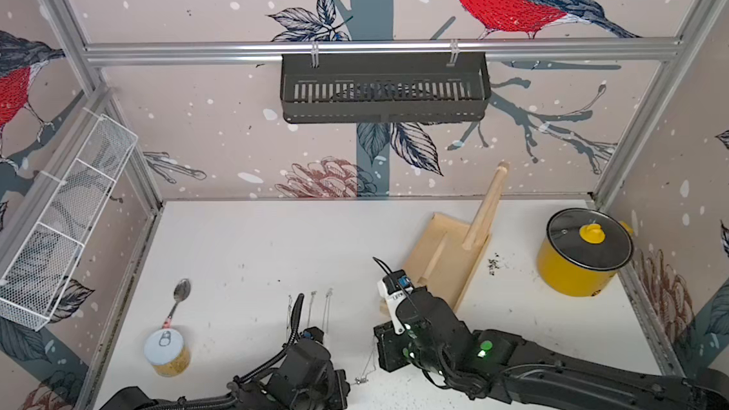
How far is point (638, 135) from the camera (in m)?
1.082
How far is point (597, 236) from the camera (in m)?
0.964
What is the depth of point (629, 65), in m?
0.982
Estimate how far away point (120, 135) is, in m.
0.940
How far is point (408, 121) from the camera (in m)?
1.116
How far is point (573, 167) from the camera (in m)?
1.203
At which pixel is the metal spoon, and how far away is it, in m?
(182, 289), 1.037 m
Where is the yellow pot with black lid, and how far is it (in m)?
(583, 249), 0.969 m
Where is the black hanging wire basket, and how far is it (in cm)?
(351, 87), 107.6 cm
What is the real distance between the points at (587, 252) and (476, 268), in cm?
23.0
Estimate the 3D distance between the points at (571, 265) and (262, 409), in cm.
67.2
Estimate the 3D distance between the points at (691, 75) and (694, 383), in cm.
76.5
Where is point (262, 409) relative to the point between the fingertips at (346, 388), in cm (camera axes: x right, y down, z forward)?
-11.0, -5.4, -26.2
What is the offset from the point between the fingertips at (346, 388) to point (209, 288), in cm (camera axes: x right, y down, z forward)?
-31.2, -17.5, 16.0
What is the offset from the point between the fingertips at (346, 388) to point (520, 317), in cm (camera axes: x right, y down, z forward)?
37.0, -11.9, 10.2
